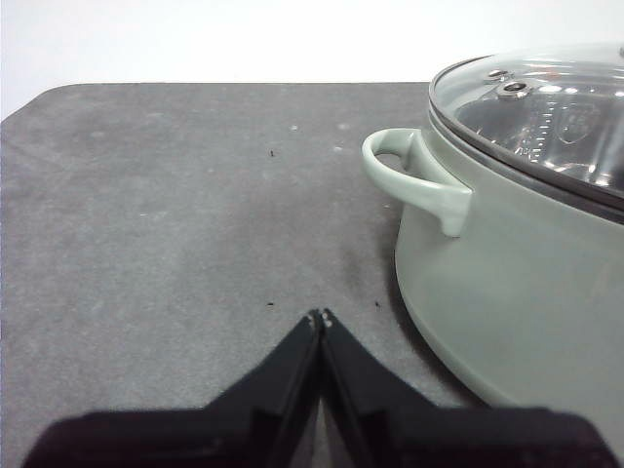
[INFO] the spot at (188, 123) z-depth: 22.6 in
[INFO] lens-to-spot at (363, 92) distance: 27.2 in
[INFO] camera range to the spot at (315, 338): 4.3 in
